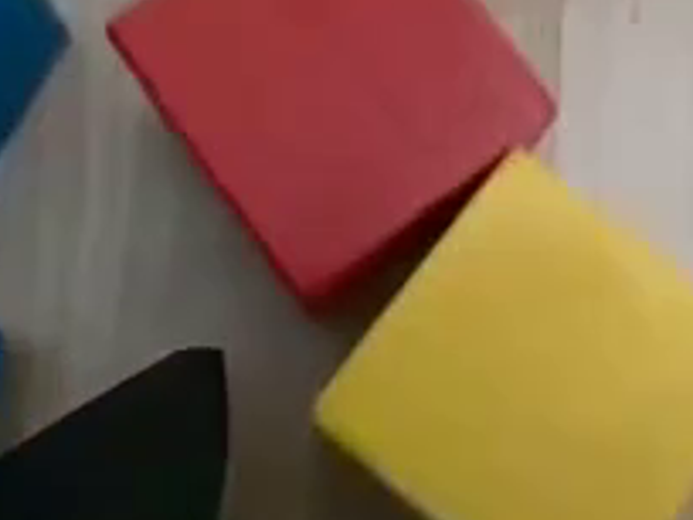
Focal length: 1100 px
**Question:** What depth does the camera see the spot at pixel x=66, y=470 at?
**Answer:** The camera is 80 mm from the spot at pixel x=66, y=470.

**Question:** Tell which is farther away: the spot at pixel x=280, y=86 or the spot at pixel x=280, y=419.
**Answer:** That would be the spot at pixel x=280, y=419.

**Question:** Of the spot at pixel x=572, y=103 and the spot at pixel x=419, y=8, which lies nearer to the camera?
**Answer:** It looks like the spot at pixel x=419, y=8 is nearer.

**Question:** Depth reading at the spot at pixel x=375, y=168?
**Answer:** It's about 95 mm away.

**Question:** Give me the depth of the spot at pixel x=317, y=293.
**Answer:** It's 94 mm away.

